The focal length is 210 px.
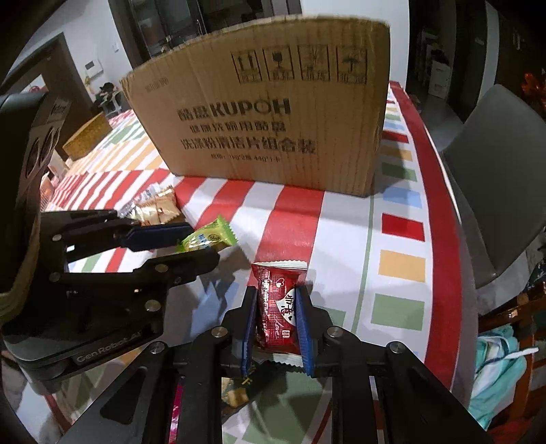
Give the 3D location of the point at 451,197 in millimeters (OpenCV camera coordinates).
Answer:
(183, -39, 160)

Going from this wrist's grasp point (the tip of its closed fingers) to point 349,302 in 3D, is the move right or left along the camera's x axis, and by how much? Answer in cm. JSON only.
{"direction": "right", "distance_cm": 4.9}

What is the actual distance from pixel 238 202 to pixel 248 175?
0.097ft

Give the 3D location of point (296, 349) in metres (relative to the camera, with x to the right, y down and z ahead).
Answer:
(0.011, 0.062, 0.101)

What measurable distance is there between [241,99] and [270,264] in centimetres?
11.5

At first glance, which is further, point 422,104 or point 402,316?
point 422,104

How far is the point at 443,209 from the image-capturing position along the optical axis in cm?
15.6

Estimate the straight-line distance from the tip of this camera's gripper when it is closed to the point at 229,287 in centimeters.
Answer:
4.4

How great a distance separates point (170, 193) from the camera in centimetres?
20.6

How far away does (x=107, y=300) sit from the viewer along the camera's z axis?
0.066m

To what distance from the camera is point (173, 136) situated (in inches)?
6.92

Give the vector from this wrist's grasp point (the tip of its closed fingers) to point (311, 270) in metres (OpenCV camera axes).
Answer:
(0.024, -0.011, 0.021)

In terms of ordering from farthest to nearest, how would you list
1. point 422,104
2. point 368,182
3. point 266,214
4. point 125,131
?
point 422,104 > point 125,131 > point 266,214 > point 368,182

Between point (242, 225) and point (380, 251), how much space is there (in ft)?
0.383

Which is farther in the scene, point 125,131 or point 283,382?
point 125,131

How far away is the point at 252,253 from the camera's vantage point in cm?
16.6

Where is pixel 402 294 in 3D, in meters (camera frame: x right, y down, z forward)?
(0.091, 0.042, 0.127)

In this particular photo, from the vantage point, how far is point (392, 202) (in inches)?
6.70

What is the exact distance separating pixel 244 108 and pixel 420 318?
0.642 ft

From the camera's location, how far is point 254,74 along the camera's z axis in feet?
0.342

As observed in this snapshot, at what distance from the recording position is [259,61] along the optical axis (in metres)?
0.095

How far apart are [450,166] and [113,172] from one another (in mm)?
896

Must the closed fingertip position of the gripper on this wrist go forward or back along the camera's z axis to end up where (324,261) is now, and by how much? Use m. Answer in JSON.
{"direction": "forward", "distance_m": 0.023}

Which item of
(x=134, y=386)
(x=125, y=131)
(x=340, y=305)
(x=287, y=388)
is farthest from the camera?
(x=125, y=131)

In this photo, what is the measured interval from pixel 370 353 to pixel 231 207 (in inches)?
6.60

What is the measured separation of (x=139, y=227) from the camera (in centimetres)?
12.2

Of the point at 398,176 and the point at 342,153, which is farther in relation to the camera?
the point at 398,176
